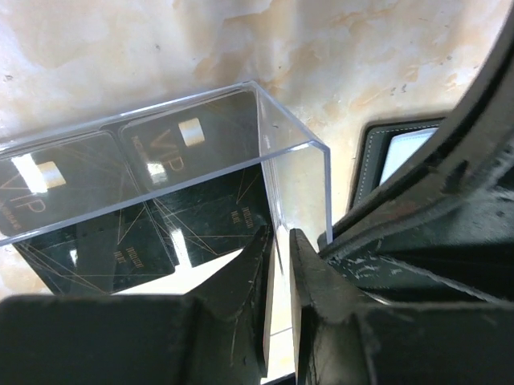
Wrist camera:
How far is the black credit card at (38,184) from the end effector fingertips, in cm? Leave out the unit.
10.1

